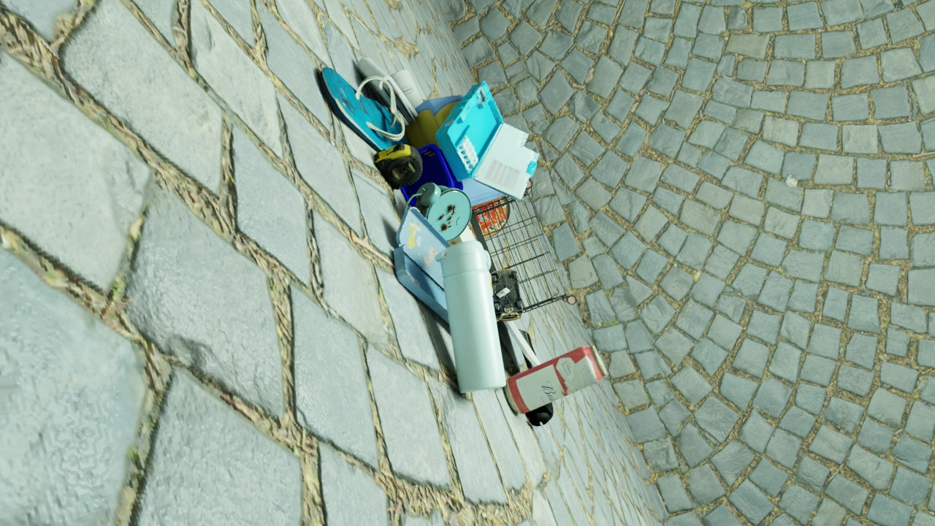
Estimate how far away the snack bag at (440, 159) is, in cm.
127.4
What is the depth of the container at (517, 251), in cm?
126.5
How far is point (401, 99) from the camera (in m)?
1.159
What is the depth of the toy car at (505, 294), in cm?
108.7
